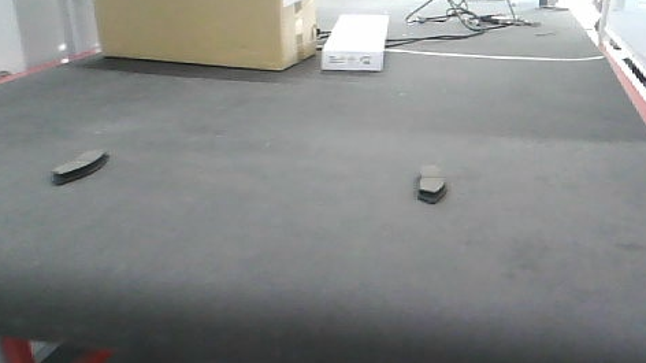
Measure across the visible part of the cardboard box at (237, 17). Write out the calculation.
Physical size ≈ 51.3 cm
Edge pixels: (96, 17), (315, 17)
Apparent size = 315 - 96 = 219 px
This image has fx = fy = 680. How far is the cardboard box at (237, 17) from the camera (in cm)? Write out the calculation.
Depth = focal length * physical size / apparent size = 680 * 51.3 / 219 = 159.3 cm
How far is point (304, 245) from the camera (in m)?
0.694
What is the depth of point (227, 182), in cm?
90.4
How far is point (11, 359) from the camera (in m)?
1.591
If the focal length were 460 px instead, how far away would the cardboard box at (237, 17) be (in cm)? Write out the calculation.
Depth = focal length * physical size / apparent size = 460 * 51.3 / 219 = 107.8 cm
